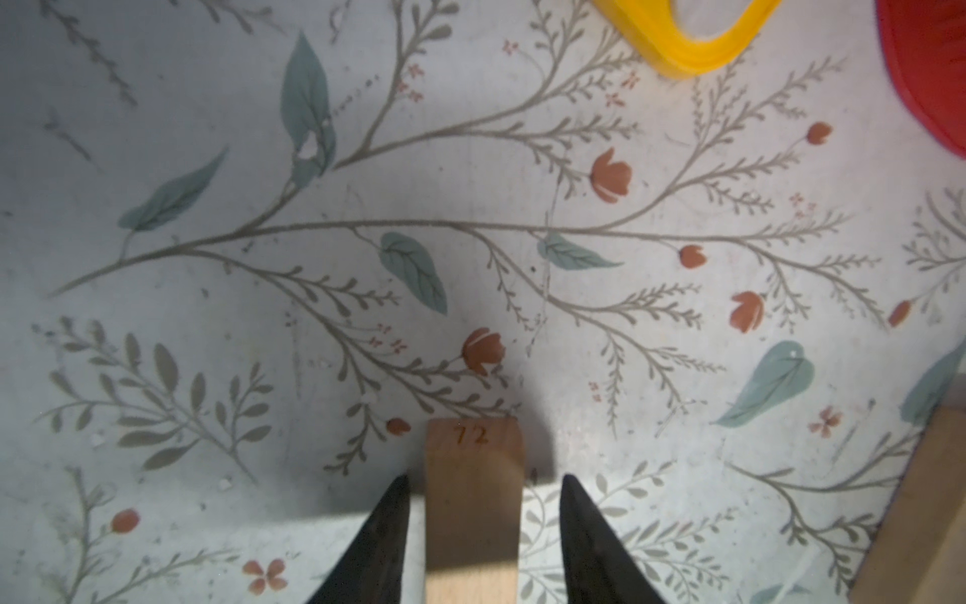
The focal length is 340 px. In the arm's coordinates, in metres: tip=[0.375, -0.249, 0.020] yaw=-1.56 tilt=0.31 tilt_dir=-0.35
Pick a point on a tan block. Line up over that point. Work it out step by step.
Tan block: pixel (473, 502)
Going straight down, the gripper lands at: (480, 498)
Offset right in the picture ≈ -0.003 m
Offset up in the picture ≈ 0.006 m
Picture right, in the arm's axes = (cos(yaw), sin(yaw)) = (cos(-1.56), sin(-1.56)) = (0.011, -1.000)
Picture up, in the arm's axes = (-sin(yaw), cos(yaw)) = (1.000, 0.011)
Move = offset right · picture right + offset up · picture up = -0.003 · (0.011, -1.000) + 0.006 · (1.000, 0.011) = (0.006, 0.003) m
New position = tip + move = (0.375, -0.249) + (0.006, 0.003) = (0.381, -0.246) m
Distance to move = √(0.006² + 0.003²) = 0.007 m
Lined up before the move (within 0.02 m)? 0.007 < 0.02, so yes
